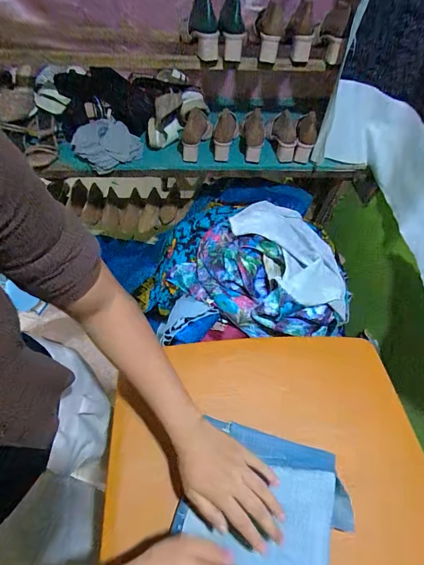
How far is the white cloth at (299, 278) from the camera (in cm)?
75.2
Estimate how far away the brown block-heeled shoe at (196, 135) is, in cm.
97.8
